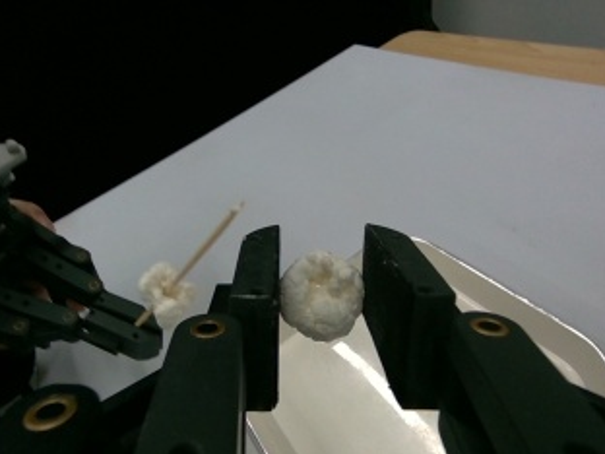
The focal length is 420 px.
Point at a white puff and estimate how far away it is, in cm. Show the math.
Position in the image: (322, 286)
Edge pixels: (302, 333), (339, 258)
Apparent span = sqrt((339 - 302)**2 + (333 - 258)**2) = 84 px
True span ~ 1.7 cm
Depth = focal length * true span / apparent span = 420 * 1.7 / 84 = 8.5 cm
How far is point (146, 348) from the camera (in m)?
0.220
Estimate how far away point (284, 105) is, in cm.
52.6
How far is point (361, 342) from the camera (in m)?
0.248
